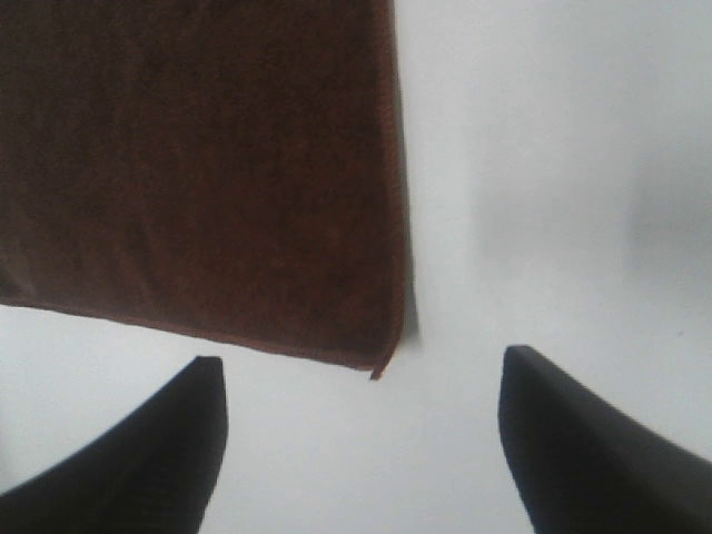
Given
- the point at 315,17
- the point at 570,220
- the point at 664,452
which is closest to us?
the point at 664,452

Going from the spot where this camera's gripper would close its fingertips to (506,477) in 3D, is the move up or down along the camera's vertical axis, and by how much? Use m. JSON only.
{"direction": "down", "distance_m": 0.046}

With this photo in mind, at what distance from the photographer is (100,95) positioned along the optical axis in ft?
0.874

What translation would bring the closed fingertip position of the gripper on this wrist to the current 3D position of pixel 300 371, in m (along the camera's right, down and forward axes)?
(-0.024, 0.021, 0.116)

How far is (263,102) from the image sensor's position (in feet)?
0.696

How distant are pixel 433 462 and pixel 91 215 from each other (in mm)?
212

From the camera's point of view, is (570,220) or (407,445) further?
(407,445)

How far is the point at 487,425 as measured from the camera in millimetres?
189

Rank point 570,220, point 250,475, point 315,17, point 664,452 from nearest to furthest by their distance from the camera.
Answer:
1. point 664,452
2. point 570,220
3. point 315,17
4. point 250,475

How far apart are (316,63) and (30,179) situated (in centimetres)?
21.5

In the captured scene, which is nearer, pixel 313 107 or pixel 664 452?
pixel 664 452

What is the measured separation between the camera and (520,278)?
0.559ft

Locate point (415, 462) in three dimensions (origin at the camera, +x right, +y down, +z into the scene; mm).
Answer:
(22, 81, 211)

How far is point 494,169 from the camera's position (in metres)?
0.168

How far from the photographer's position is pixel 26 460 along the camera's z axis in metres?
0.430

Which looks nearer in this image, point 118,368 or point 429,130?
point 429,130

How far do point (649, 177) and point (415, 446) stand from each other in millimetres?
125

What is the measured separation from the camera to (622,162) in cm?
14.8

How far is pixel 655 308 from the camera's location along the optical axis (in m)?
0.150

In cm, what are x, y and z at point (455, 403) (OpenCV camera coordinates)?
(3.5, 5.4, 19.5)

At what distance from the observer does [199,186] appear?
243 millimetres

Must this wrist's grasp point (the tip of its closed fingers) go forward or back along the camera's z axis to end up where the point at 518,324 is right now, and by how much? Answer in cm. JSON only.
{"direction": "forward", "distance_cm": 5.4}

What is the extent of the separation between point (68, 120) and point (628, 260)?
266mm

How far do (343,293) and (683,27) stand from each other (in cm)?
13.3

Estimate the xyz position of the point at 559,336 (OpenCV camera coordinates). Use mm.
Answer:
(61, 27, 167)

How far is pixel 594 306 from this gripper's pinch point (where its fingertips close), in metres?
0.079

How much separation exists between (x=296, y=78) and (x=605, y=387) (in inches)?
5.65
